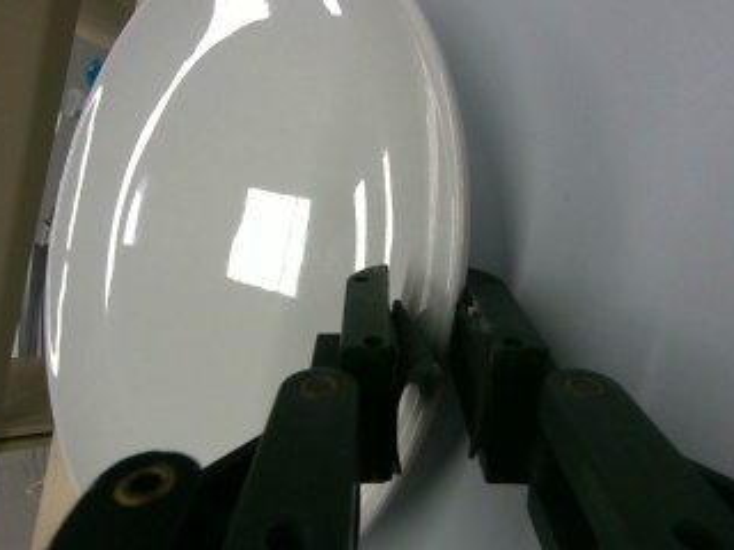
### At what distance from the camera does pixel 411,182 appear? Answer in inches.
4.4 in

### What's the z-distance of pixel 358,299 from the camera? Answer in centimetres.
9.0 cm

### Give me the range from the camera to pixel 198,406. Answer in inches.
7.1 in

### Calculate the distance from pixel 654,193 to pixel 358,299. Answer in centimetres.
5.9 cm

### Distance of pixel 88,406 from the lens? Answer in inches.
8.6 in

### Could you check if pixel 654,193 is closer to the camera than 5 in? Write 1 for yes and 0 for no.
1

